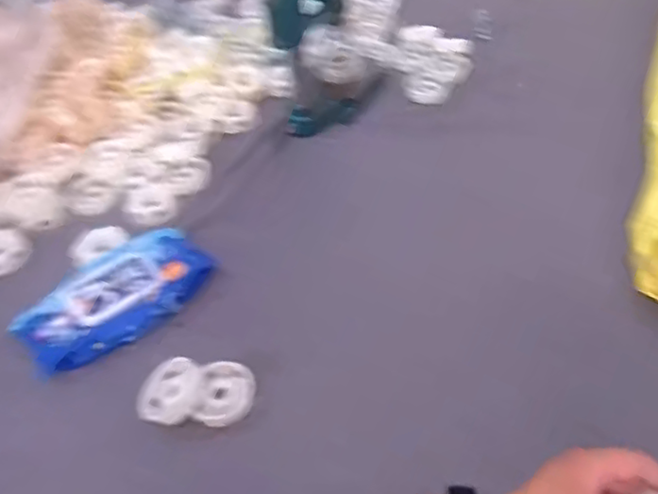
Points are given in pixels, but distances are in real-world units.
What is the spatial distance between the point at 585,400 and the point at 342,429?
291 mm

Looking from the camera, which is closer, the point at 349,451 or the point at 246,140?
the point at 349,451

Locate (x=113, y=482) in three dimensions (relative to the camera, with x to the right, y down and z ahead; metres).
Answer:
(-0.215, 0.238, 0.693)

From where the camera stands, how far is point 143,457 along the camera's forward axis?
700 millimetres

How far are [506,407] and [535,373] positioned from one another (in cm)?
5.4

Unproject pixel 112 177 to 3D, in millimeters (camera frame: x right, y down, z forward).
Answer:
(-292, -97, 915)

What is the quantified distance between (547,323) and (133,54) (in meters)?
0.74

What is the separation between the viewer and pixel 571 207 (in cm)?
84.9

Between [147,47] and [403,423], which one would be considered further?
[147,47]

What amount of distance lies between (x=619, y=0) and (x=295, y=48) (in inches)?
27.37

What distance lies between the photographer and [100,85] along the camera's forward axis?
1.02 m

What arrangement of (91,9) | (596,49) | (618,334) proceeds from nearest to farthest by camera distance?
1. (618,334)
2. (596,49)
3. (91,9)

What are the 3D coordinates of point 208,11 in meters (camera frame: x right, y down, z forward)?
(-0.227, -0.448, 1.243)

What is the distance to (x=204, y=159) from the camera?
3.056ft

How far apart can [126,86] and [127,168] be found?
0.18 metres

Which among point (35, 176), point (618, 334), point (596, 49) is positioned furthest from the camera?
point (596, 49)

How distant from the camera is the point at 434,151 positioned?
0.93m

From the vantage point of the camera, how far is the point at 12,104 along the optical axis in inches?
37.97

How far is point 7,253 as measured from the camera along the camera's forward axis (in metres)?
0.83

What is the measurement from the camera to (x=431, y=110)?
97.2cm

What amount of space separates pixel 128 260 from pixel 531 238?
506mm

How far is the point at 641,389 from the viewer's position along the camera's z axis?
71.8cm
